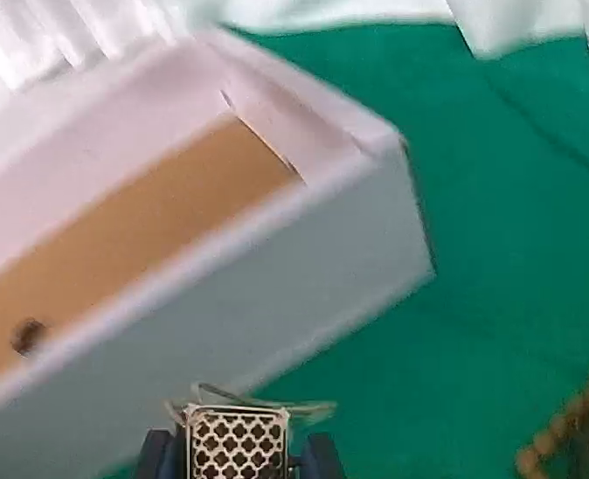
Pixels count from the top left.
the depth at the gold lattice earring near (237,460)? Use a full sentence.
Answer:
Relative to the camera, the gold lattice earring near (237,460) sits at a depth of 4.4 inches.
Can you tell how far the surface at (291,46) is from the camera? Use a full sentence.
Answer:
The depth of the surface at (291,46) is 25.7 inches.
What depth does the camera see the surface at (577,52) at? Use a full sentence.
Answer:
The surface at (577,52) appears at a camera distance of 17.8 inches.
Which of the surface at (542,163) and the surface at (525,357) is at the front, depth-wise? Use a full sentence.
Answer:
In the depth comparison of the surface at (542,163) and the surface at (525,357), the closer one is the surface at (525,357).
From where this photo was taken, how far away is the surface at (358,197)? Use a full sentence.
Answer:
Along the camera's viewing axis, the surface at (358,197) is 10.4 inches out.
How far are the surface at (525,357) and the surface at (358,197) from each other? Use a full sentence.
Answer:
The surface at (525,357) and the surface at (358,197) are 4.9 inches apart.
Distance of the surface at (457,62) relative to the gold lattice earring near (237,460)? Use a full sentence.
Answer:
The segment joining the gold lattice earring near (237,460) and the surface at (457,62) has a length of 19.0 inches.
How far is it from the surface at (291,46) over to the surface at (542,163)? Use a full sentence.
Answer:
Between the surface at (291,46) and the surface at (542,163), the distance is 15.1 inches.
